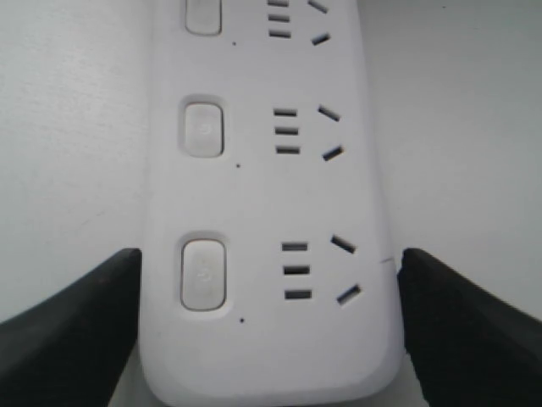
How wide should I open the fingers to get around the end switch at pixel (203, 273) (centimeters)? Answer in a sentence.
The end switch at pixel (203, 273) measures 1 cm across.
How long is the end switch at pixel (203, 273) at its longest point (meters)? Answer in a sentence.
Based on the photo, the length of the end switch at pixel (203, 273) is estimated at 0.02 m.
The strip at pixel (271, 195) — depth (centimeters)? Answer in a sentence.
In camera coordinates, the strip at pixel (271, 195) has a depth of 12 cm.
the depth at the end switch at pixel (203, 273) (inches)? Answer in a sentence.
In camera coordinates, the end switch at pixel (203, 273) has a depth of 4 in.
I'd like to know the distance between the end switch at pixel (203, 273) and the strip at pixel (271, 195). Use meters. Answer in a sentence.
Taking depth into account, the end switch at pixel (203, 273) and the strip at pixel (271, 195) are 0.03 m apart.
